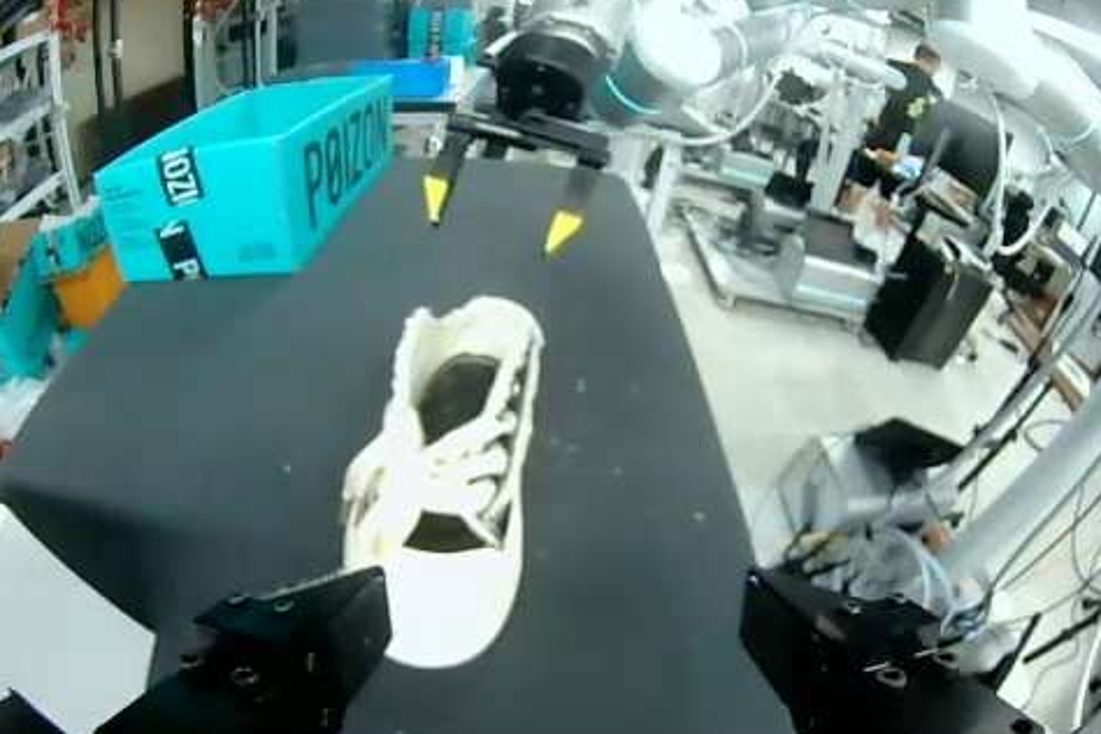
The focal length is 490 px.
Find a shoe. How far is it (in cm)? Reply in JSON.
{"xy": [447, 463], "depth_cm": 23.4}
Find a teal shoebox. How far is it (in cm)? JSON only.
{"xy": [249, 173], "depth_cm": 36.6}
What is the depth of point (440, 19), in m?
1.666
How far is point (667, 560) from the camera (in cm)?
29.8
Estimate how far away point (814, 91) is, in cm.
296.8
